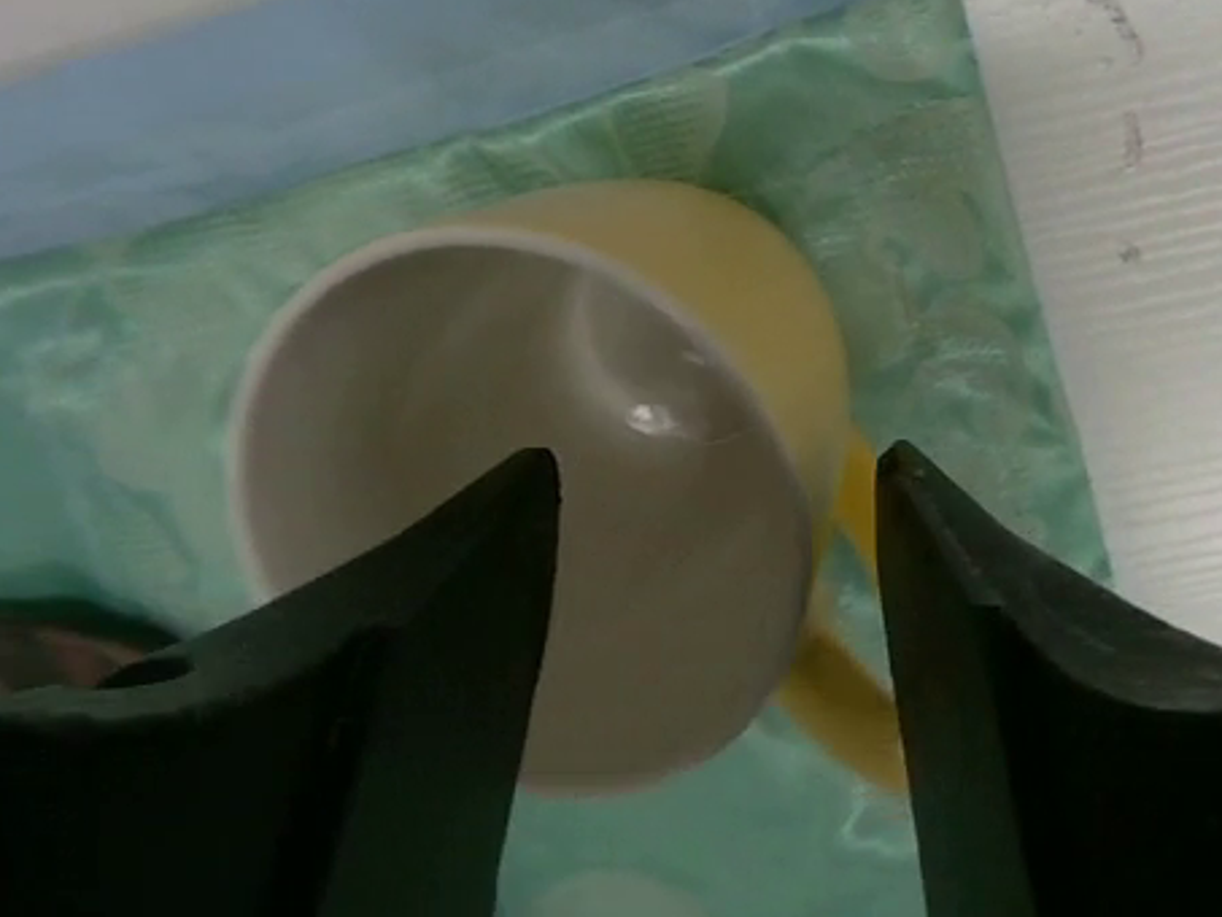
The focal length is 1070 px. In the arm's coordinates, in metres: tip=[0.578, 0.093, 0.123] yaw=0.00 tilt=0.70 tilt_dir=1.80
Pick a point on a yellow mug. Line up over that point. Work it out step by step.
Yellow mug: at (635, 330)
Spot straight below the gripper: (799, 342)
Offset right in the picture ≈ -0.032 m
Offset up in the picture ≈ 0.005 m
Picture right, in the arm's axes = (cos(yaw), sin(yaw)) = (cos(0.00), sin(0.00)) = (1.000, 0.000)
Picture up, in the arm's axes = (-sin(yaw), cos(yaw)) = (0.000, 1.000)
Move = offset right · picture right + offset up · picture up = -0.032 · (1.000, 0.000) + 0.005 · (0.000, 1.000) = (-0.032, 0.005) m
New position = tip + move = (0.578, 0.093) + (-0.032, 0.005) = (0.546, 0.098) m
Distance to move = √((-0.032)² + 0.005²) = 0.032 m
Lined up already (within 0.02 m)? 0.032 ≥ 0.02, so no
